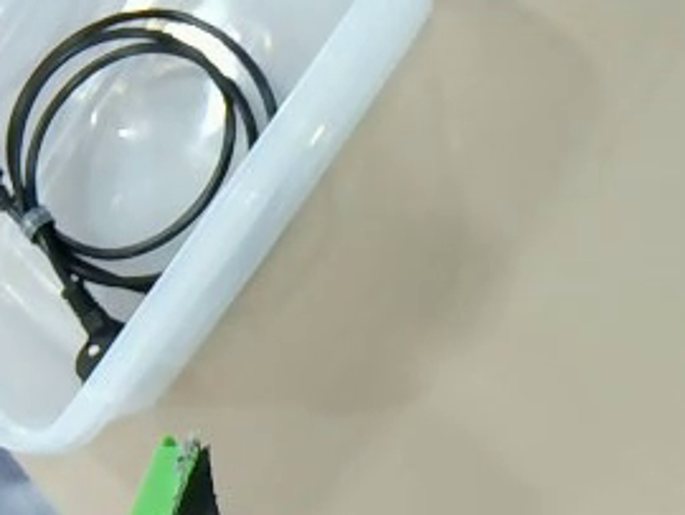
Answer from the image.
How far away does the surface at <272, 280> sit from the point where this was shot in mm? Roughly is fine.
502

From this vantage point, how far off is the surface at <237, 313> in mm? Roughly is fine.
505

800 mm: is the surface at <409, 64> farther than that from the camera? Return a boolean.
false

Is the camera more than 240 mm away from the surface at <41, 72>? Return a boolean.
true

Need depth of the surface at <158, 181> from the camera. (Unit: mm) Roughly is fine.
520

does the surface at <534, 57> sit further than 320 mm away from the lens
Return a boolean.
true

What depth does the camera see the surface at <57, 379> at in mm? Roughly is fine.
504

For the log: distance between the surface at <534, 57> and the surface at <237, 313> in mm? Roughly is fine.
213

